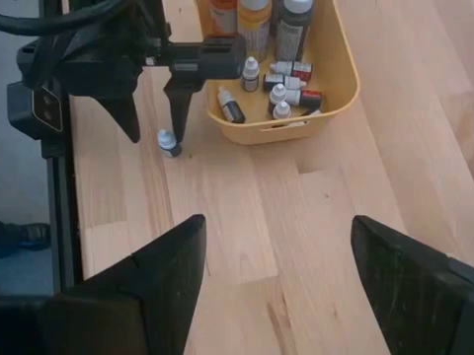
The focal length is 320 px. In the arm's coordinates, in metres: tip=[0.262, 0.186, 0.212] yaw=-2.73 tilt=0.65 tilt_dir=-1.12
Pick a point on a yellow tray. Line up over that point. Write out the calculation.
Yellow tray: at (335, 94)
Going straight down, the gripper lands at: (274, 259)
Gap right in the image ≈ 0.067 m
Gap up in the image ≈ 0.168 m
Image right, in the arm's axes = (cos(yaw), sin(yaw)) = (cos(-2.73), sin(-2.73)) = (-0.916, -0.400)
Image up, in the arm's axes = (-sin(yaw), cos(yaw)) = (0.400, -0.916)
Move = gap right × image right + gap up × image up = 0.067 × (-0.916, -0.400) + 0.168 × (0.400, -0.916) = (0.006, -0.181) m
Target = tip + move = (0.262, 0.186) + (0.006, -0.181) = (0.268, 0.005) m
Distance to move = √(0.006² + (-0.181)²) = 0.181 m
Lined up before moving (within 0.02 m)? 0.181 ≥ 0.02, so no
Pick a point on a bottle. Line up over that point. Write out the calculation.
Bottle: at (170, 145)
Going straight down, the gripper lands at: (274, 259)
Gap right in the image ≈ -0.104 m
Gap up in the image ≈ 0.111 m
Image right, in the arm's axes = (cos(yaw), sin(yaw)) = (cos(-2.73), sin(-2.73)) = (-0.916, -0.400)
Image up, in the arm's axes = (-sin(yaw), cos(yaw)) = (0.400, -0.916)
Move = gap right × image right + gap up × image up = -0.104 × (-0.916, -0.400) + 0.111 × (0.400, -0.916) = (0.140, -0.060) m
Target = tip + move = (0.262, 0.186) + (0.140, -0.060) = (0.402, 0.126) m
Distance to move = √(0.140² + (-0.060)²) = 0.152 m
Lined up before moving (within 0.02 m)? 0.152 ≥ 0.02, so no
